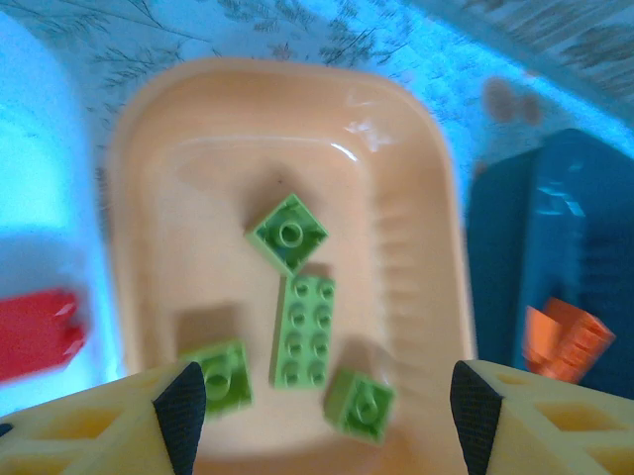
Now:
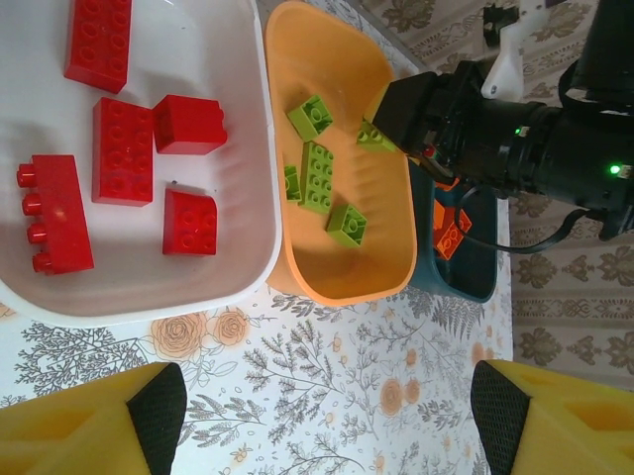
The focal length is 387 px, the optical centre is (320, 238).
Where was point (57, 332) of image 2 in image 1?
out of view
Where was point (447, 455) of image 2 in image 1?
out of view
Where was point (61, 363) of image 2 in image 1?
out of view
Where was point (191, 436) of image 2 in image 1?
out of view
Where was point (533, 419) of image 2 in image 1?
on the gripper
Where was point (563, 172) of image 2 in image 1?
moved
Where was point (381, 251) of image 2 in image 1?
[422, 438]
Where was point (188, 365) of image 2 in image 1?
out of view
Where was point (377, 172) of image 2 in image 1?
[418, 302]
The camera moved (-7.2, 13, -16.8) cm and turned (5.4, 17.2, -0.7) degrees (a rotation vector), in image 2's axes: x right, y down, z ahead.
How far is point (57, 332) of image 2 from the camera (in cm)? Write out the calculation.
Same point in image 1: out of view, so can't triangulate
Estimated depth ≈ 22.5 cm
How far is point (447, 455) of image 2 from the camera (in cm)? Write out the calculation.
Same point in image 1: out of view, so can't triangulate
Estimated depth ≈ 48.8 cm
